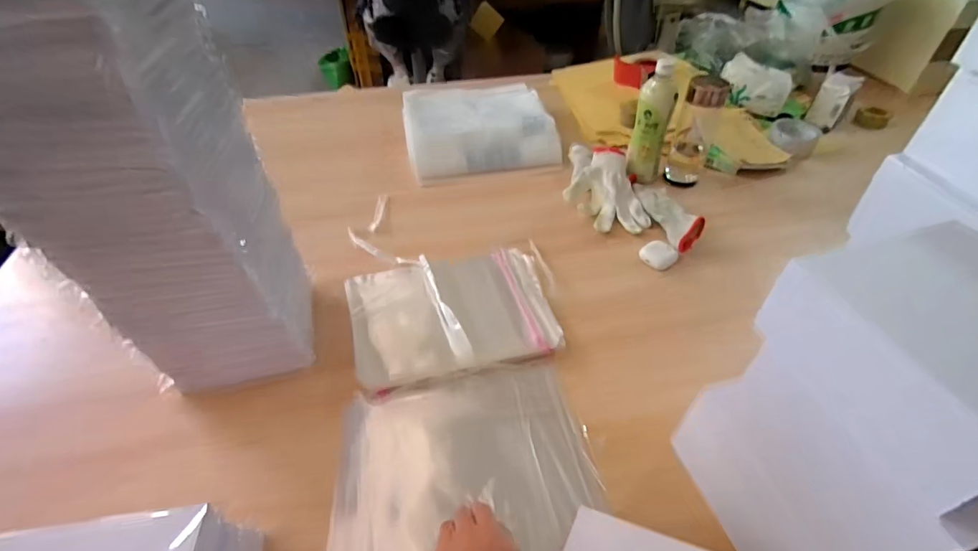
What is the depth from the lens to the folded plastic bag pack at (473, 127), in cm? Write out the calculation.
Opposite edges: (405, 138), (554, 119)
Actual size across the view ~ 32.4 cm
Size in pixels = sqrt((554 - 405)**2 + (138 - 119)**2) = 150 px
Focal length ~ 460 px
Depth = focal length * actual size / size in pixels = 460 * 32.4 / 150 = 99.4 cm
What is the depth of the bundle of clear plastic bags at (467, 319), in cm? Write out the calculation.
Opposite edges: (352, 337), (545, 295)
Actual size across the view ~ 26.9 cm
Size in pixels = sqrt((545 - 352)**2 + (337 - 295)**2) = 198 px
Depth = focal length * actual size / size in pixels = 460 * 26.9 / 198 = 62.5 cm
